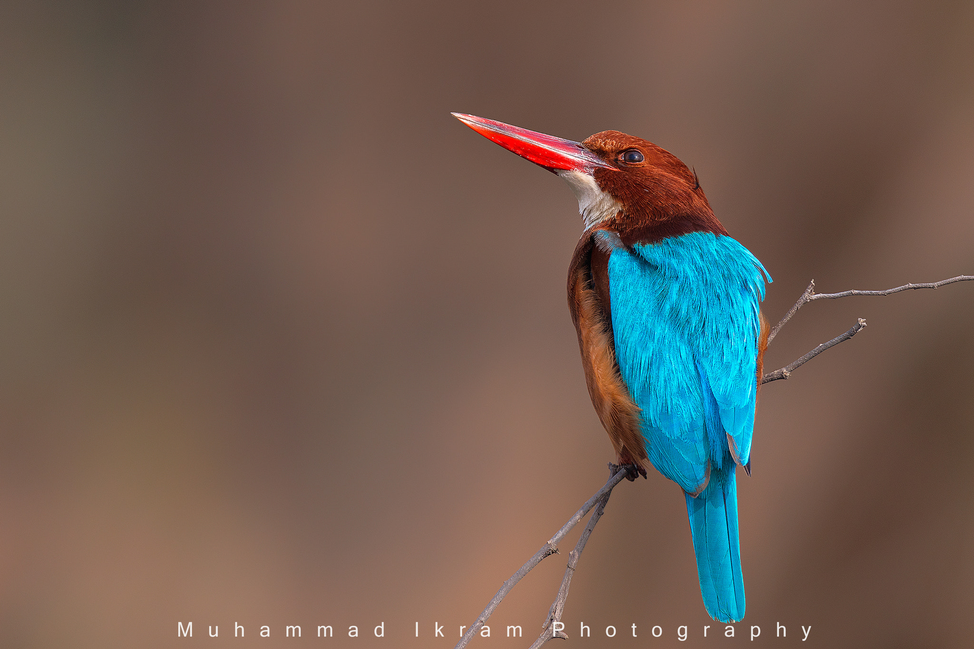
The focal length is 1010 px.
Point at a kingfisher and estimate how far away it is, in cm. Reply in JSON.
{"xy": [663, 327], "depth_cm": 36.7}
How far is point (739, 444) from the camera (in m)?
0.35
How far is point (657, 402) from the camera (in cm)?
36.2
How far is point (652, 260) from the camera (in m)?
0.38
